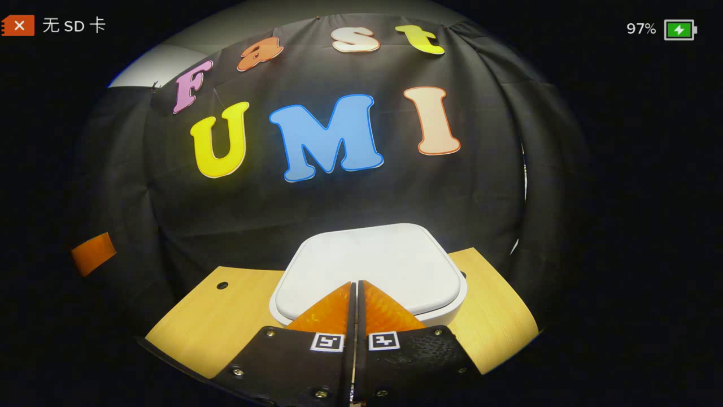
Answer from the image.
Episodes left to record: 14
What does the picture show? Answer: A fisheye view of a gripper in front of a white, rounded box-like object on a wooden surface, with colourful letters spelling "Fast UMI" on a black cloth behind.
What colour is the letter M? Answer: Blue
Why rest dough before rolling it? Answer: To relax the gluten
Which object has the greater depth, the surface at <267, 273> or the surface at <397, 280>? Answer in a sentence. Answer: The surface at <267, 273> is farther.
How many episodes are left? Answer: There are 14 episodes left to record.
